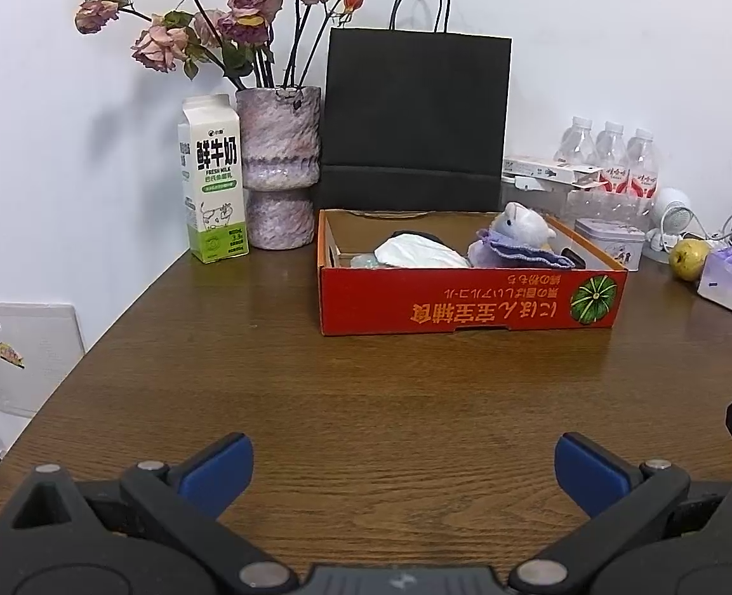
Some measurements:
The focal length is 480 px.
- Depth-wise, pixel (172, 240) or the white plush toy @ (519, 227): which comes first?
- the white plush toy @ (519, 227)
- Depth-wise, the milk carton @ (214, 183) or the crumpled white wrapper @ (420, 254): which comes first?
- the crumpled white wrapper
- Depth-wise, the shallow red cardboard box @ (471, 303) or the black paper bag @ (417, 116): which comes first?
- the shallow red cardboard box
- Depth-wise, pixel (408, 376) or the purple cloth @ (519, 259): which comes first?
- pixel (408, 376)
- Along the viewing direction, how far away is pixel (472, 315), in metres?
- 0.463 m
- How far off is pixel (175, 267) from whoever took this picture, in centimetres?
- 64.0 cm
